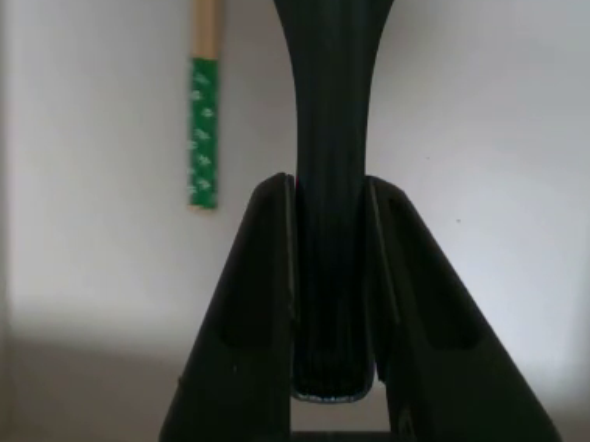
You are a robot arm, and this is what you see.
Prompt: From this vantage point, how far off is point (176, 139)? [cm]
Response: That's 25.7 cm.

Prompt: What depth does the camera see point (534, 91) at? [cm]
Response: The depth is 23.6 cm.

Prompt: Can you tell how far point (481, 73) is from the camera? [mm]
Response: Around 237 mm.

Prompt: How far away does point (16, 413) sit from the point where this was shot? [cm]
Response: 30.8 cm, roughly.

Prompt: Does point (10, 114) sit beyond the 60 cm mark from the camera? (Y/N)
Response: N.

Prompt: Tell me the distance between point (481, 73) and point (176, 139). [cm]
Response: It's about 15.3 cm.

